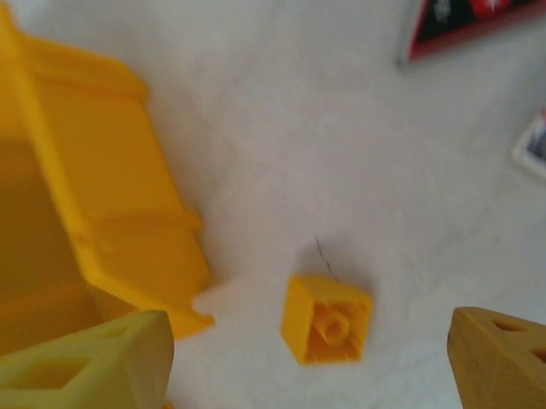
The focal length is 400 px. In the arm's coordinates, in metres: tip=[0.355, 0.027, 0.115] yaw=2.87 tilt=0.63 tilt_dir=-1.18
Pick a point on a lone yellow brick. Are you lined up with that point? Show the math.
Lone yellow brick: at (328, 319)
Spot straight below the gripper: (398, 260)
Error right in the image ≈ -0.027 m
Error up in the image ≈ -0.024 m
Image right, in the arm's axes = (cos(yaw), sin(yaw)) = (cos(2.87), sin(2.87)) = (-0.963, 0.268)
Image up, in the arm's axes = (-sin(yaw), cos(yaw)) = (-0.268, -0.963)
Move = error right × image right + error up × image up = -0.027 × (-0.963, 0.268) + (-0.024) × (-0.268, -0.963) = (0.032, 0.016) m
Target = tip + move = (0.355, 0.027) + (0.032, 0.016) = (0.387, 0.043) m
Length of the move = √(0.032² + 0.016²) = 0.036 m
Lined up (within 0.02 m)? 0.036 ≥ 0.02, so no
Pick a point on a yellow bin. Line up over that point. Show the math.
Yellow bin: at (74, 199)
Spot straight below the gripper: (398, 260)
Error right in the image ≈ -0.118 m
Error up in the image ≈ 0.031 m
Image right, in the arm's axes = (cos(yaw), sin(yaw)) = (cos(2.87), sin(2.87)) = (-0.963, 0.268)
Image up, in the arm's axes = (-sin(yaw), cos(yaw)) = (-0.268, -0.963)
Move = error right × image right + error up × image up = -0.118 × (-0.963, 0.268) + 0.031 × (-0.268, -0.963) = (0.105, -0.061) m
Target = tip + move = (0.355, 0.027) + (0.105, -0.061) = (0.460, -0.034) m
Length of the move = √(0.105² + (-0.061)²) = 0.121 m
Lined up before moving (within 0.02 m)? 0.121 ≥ 0.02, so no
